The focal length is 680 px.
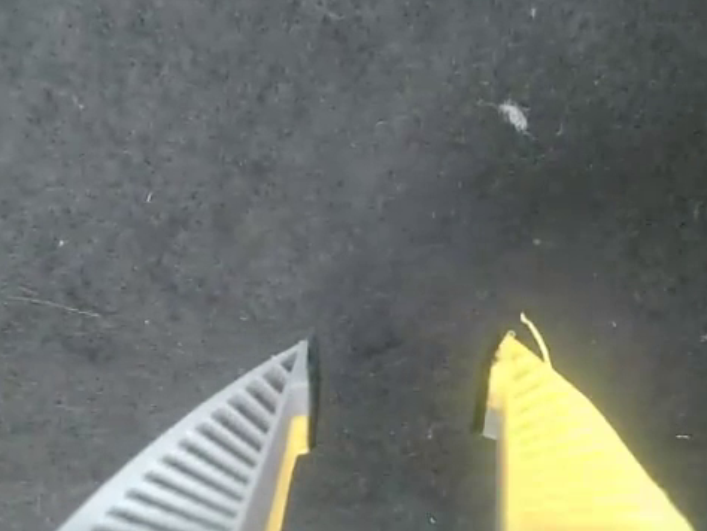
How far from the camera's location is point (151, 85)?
0.160 meters

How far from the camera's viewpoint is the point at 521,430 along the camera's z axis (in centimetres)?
10.5

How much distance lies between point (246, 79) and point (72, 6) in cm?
4.0

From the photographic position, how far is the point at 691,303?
182 millimetres

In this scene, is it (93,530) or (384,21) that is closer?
(93,530)

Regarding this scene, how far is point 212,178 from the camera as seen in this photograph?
0.170 metres

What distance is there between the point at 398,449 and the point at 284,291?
6.4 cm

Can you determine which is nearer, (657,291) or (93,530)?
(93,530)

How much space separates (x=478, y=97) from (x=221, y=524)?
11.2 cm

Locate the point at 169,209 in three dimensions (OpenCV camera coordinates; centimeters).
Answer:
(-4.7, -1.4, 17.4)

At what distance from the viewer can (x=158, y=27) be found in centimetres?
15.4

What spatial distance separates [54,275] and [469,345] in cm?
11.3

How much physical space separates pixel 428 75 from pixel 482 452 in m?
0.116

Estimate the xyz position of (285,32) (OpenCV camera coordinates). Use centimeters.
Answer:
(-1.5, -5.2, 15.3)

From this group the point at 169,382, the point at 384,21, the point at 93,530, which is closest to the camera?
the point at 93,530

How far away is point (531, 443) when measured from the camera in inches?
4.01

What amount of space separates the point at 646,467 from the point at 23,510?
0.649 ft

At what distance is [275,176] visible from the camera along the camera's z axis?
16.9 centimetres

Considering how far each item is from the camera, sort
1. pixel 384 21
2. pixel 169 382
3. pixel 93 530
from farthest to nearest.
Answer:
1. pixel 169 382
2. pixel 384 21
3. pixel 93 530

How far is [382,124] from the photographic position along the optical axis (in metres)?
0.162

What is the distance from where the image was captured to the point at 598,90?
15.7cm

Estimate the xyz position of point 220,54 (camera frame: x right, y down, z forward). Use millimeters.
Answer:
(-30, -48, 156)
